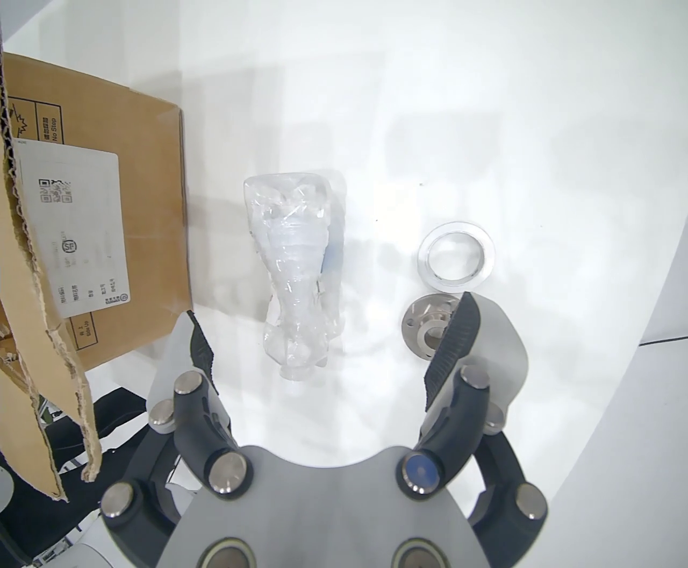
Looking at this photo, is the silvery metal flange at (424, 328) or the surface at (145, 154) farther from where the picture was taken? I'd go with the surface at (145, 154).
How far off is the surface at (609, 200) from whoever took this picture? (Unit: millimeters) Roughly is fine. The depth is 150mm.
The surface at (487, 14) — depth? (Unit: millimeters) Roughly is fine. Depth: 145mm.
